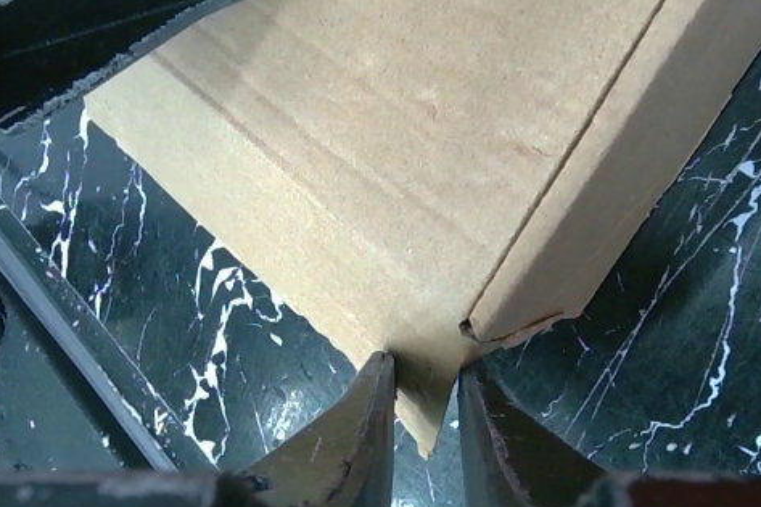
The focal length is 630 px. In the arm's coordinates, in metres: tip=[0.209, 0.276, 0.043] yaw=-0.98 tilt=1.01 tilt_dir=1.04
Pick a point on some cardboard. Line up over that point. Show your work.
Cardboard: at (428, 134)
Going straight down, the gripper lands at: (430, 372)
Error right in the picture ~ 0.017 m
Error up in the picture ~ 0.049 m
Picture right, in the arm's axes = (cos(yaw), sin(yaw)) = (cos(-0.98), sin(-0.98)) = (0.557, -0.830)
Picture up, in the arm's axes = (-sin(yaw), cos(yaw)) = (0.830, 0.557)
Move = error right * picture right + error up * picture up = 0.017 * (0.557, -0.830) + 0.049 * (0.830, 0.557) = (0.050, 0.013) m
New position = tip + move = (0.209, 0.276) + (0.050, 0.013) = (0.259, 0.289) m
Length of the move = sqrt(0.050**2 + 0.013**2) = 0.052 m
Lined up before the move (within 0.02 m)? 0.052 >= 0.02, so no
